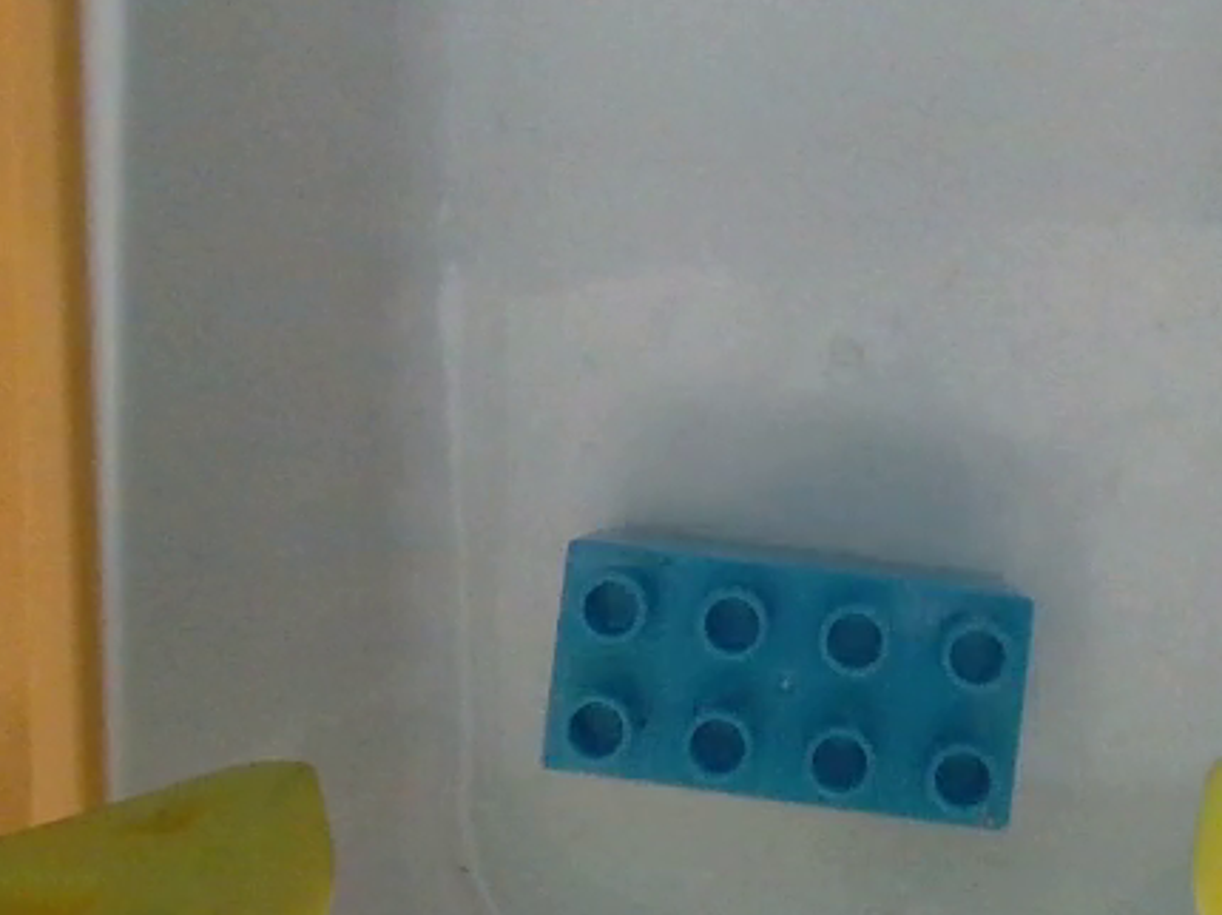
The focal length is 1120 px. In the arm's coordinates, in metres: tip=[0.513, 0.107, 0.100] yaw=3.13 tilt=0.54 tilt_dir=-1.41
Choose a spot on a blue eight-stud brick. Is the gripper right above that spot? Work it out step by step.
Blue eight-stud brick: pixel (794, 711)
Where the gripper would land: (803, 686)
Error right in the image ~ -0.001 m
Error up in the image ~ -0.004 m
Image right, in the arm's axes = (cos(yaw), sin(yaw)) = (cos(3.13), sin(3.13)) = (-1.000, 0.012)
Image up, in the arm's axes = (-sin(yaw), cos(yaw)) = (-0.012, -1.000)
Move = error right * image right + error up * image up = -0.001 * (-1.000, 0.012) + (-0.004) * (-0.012, -1.000) = (0.001, 0.004) m
Goal = tip + move = (0.513, 0.107) + (0.001, 0.004) = (0.514, 0.111) m
Distance to move = sqrt(0.001**2 + 0.004**2) = 0.004 m
Lined up (within 0.02 m)? 0.004 < 0.02, so yes
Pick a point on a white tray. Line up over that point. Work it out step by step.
White tray: pixel (825, 137)
Where the gripper would land: (803, 686)
Error right in the image ~ 0.004 m
Error up in the image ~ 0.081 m
Image right, in the arm's axes = (cos(yaw), sin(yaw)) = (cos(3.13), sin(3.13)) = (-1.000, 0.012)
Image up, in the arm's axes = (-sin(yaw), cos(yaw)) = (-0.012, -1.000)
Move = error right * image right + error up * image up = 0.004 * (-1.000, 0.012) + 0.081 * (-0.012, -1.000) = (-0.005, -0.081) m
Goal = tip + move = (0.513, 0.107) + (-0.005, -0.081) = (0.508, 0.026) m
Distance to move = sqrt((-0.005)**2 + (-0.081)**2) = 0.081 m
Lined up before the move (within 0.02 m)? 0.081 >= 0.02, so no
